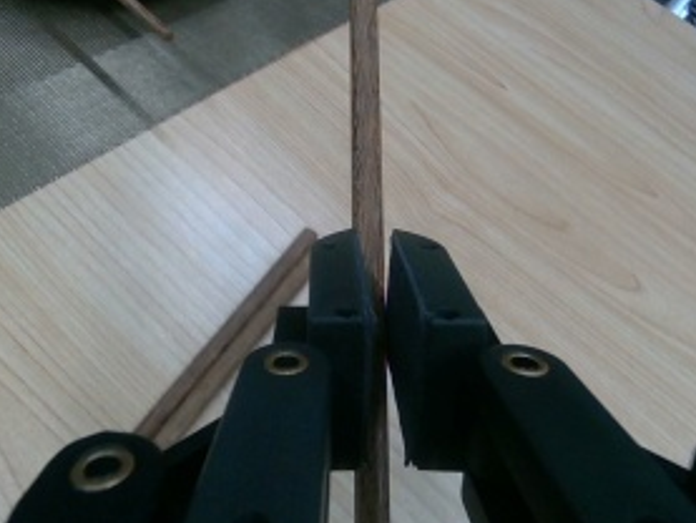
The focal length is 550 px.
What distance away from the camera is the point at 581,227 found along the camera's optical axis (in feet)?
0.883

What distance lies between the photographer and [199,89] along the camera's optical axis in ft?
0.829

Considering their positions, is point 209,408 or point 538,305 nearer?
point 209,408

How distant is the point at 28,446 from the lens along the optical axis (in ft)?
0.533

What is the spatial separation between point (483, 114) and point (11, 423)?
0.254 m

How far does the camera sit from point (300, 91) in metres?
0.269

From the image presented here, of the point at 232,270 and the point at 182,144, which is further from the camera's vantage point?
the point at 182,144

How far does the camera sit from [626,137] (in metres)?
0.315

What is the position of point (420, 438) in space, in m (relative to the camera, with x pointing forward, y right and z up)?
(0.081, 0.011, -0.026)

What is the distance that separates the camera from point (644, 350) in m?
0.241

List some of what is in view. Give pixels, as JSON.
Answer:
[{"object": "chopstick", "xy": [365, 104]}]

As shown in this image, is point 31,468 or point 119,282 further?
point 119,282

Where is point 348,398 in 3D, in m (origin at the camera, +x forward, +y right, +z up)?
(0.079, 0.000, -0.020)

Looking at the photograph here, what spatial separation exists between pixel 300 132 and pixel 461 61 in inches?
4.59

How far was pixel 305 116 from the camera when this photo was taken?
10.28 inches

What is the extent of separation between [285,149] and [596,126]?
0.598 ft

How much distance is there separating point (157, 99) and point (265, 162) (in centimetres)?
5.8

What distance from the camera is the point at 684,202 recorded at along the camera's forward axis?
298 mm
